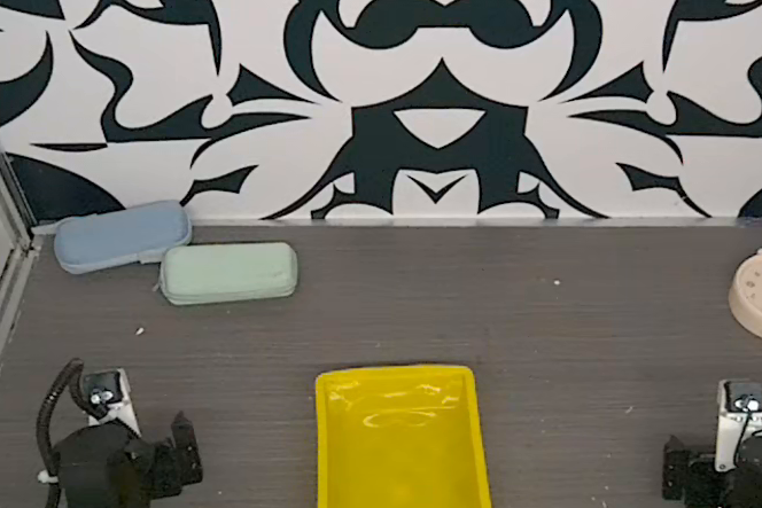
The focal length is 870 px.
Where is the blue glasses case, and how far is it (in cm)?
(82, 244), 118.1 cm
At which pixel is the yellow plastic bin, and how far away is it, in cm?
(405, 502), 97.2 cm
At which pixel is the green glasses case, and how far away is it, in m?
(240, 268), 1.145 m
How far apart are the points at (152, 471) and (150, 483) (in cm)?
1.7
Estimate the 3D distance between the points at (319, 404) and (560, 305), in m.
0.367
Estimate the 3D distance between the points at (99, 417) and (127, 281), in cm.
39.2
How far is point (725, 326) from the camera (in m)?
1.127
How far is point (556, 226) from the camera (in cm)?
126.9
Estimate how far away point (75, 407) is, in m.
0.798
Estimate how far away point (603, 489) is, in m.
0.975
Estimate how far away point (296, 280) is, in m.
1.148
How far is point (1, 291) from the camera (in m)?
1.235
